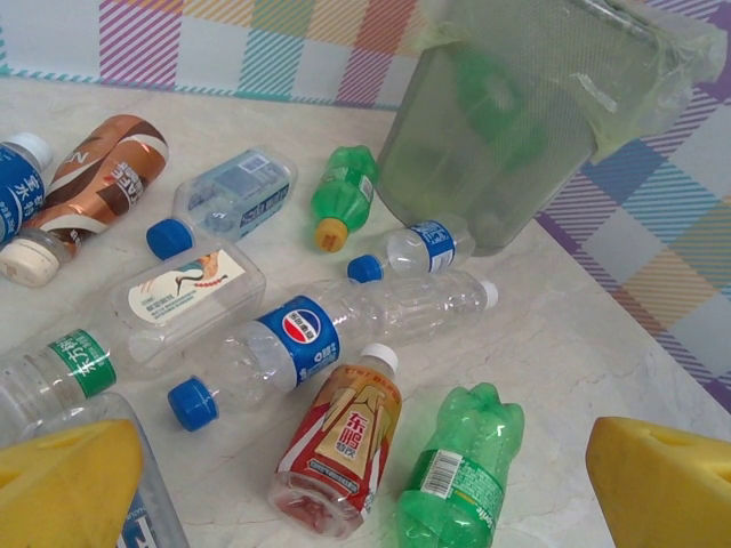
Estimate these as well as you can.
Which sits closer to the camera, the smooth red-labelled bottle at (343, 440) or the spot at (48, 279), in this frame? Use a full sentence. In the depth comparison of the smooth red-labelled bottle at (343, 440) and the spot at (48, 279), the closer one is the smooth red-labelled bottle at (343, 440).
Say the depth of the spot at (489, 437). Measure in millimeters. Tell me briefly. The spot at (489, 437) is at a depth of 302 millimeters.
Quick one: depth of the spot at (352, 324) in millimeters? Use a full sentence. The distance between the lens and the spot at (352, 324) is 331 millimeters.
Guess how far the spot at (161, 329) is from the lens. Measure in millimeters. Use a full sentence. The spot at (161, 329) appears at a camera distance of 268 millimeters.
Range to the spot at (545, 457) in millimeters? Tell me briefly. The spot at (545, 457) sits 388 millimeters from the camera.
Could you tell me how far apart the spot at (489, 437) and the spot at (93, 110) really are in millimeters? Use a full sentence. The distance from the spot at (489, 437) to the spot at (93, 110) is 495 millimeters.
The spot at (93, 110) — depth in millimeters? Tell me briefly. The scene depth at the spot at (93, 110) is 469 millimeters.
